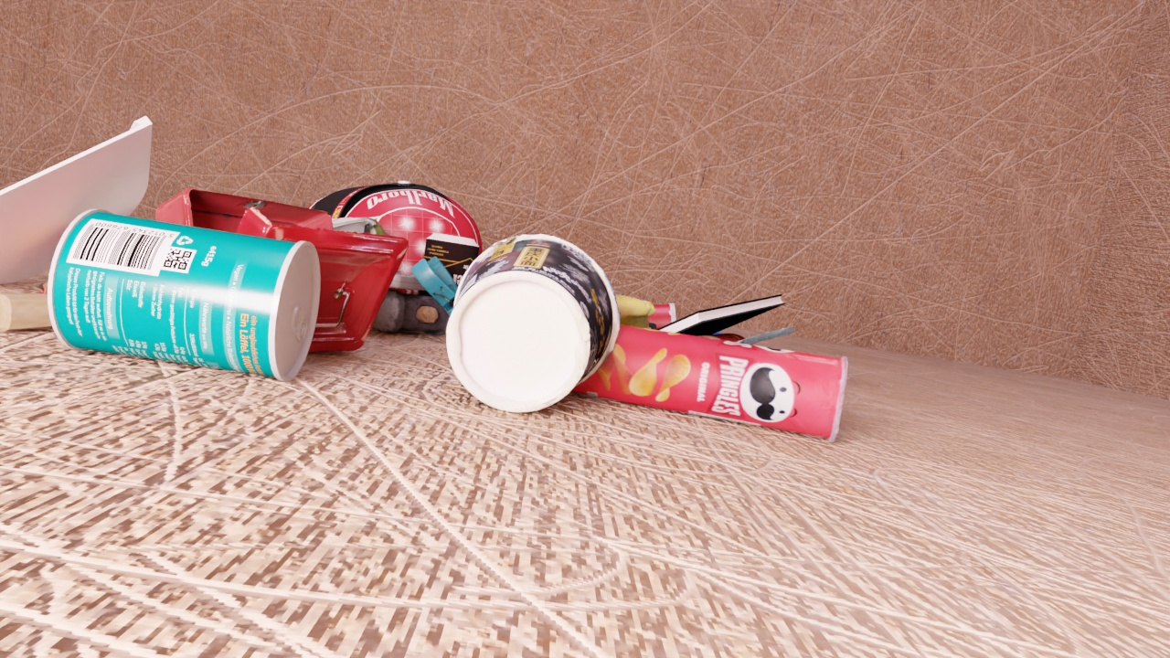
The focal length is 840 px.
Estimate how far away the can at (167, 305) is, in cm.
58.4
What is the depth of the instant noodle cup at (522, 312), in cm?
64.6
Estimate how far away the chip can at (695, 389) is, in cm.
72.1
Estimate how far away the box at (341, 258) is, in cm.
73.7
